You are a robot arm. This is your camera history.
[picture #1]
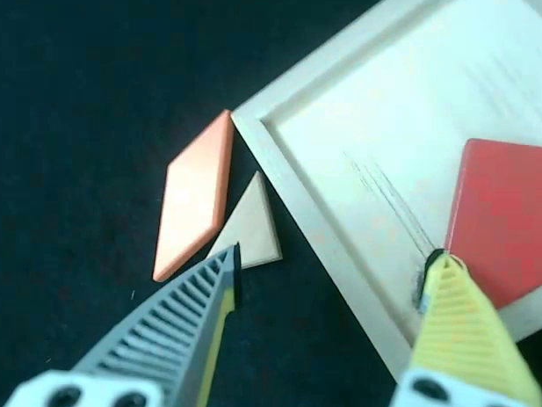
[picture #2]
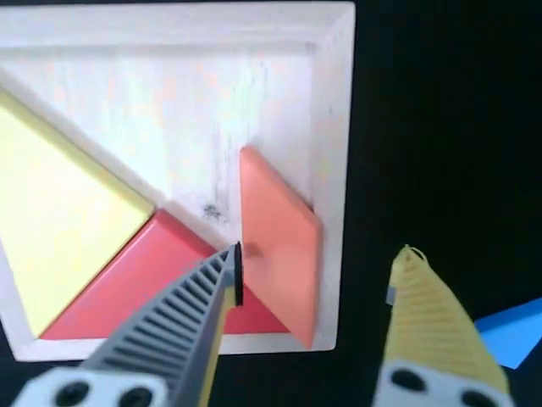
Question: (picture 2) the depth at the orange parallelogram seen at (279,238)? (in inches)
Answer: 5.3 inches.

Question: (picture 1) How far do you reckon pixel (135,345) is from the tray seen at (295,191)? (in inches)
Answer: 3.2 inches.

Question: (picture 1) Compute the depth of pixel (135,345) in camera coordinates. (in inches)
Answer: 3.4 inches.

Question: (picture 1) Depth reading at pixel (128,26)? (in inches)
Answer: 7.7 inches.

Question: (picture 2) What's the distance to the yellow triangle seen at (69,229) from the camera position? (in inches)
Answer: 5.1 inches.

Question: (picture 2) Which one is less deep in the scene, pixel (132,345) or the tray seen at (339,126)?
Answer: Pixel (132,345).

